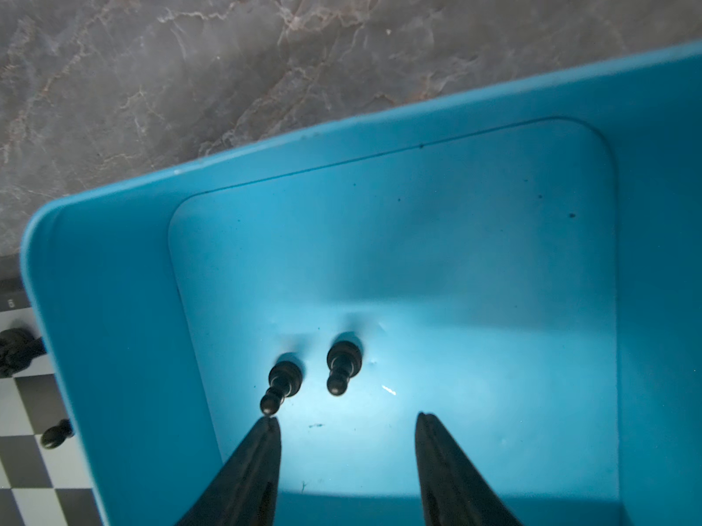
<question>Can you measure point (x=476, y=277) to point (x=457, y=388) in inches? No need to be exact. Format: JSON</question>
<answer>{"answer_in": 2}</answer>
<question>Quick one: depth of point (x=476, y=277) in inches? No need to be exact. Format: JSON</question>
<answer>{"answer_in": 5}</answer>
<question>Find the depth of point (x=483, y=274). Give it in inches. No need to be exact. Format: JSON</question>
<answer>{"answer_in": 5}</answer>
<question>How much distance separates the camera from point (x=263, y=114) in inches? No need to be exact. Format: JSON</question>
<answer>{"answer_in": 5}</answer>
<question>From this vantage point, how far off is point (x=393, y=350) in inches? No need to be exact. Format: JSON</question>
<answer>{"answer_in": 5}</answer>
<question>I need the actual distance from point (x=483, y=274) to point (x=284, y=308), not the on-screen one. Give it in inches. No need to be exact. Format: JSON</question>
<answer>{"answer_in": 3}</answer>
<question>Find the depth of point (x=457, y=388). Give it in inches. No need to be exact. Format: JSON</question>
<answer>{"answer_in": 5}</answer>
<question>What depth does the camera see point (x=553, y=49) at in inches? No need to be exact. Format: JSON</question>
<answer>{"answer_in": 4}</answer>
